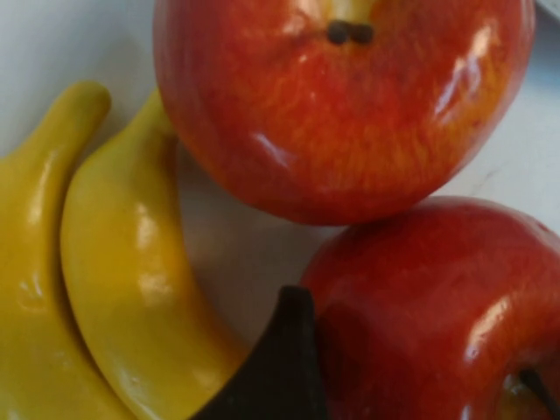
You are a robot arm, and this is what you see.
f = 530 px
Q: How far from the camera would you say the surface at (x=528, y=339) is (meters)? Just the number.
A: 0.107
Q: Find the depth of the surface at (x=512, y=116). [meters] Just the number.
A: 0.166
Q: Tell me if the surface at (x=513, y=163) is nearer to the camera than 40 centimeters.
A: yes
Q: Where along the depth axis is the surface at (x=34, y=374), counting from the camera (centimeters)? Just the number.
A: 15.1
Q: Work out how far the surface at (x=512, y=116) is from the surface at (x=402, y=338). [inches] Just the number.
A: 3.8
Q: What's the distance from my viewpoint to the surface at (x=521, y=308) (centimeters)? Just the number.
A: 10.6
